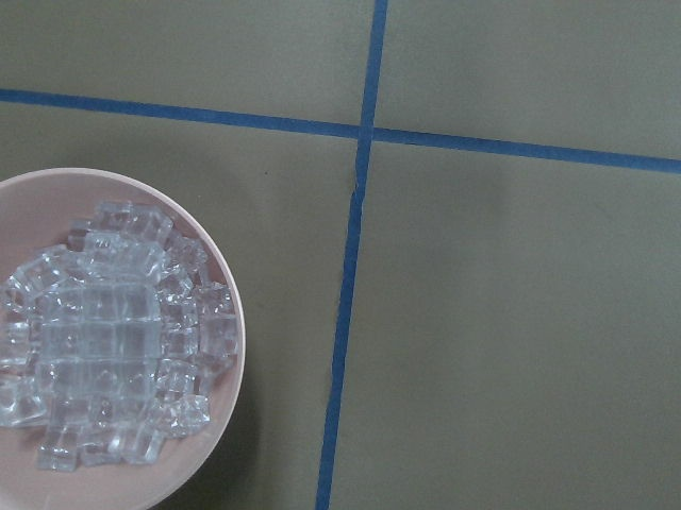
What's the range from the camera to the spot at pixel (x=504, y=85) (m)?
Roughly 0.375 m.
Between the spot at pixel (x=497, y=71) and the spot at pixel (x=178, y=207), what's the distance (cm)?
I'd say 25.9 cm.
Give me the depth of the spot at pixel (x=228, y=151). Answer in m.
Close to 0.376 m.
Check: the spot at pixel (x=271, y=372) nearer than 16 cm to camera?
no
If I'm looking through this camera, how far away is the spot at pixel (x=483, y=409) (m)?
It's roughly 0.364 m from the lens.
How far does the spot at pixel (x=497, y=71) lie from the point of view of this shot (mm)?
It's about 375 mm away.
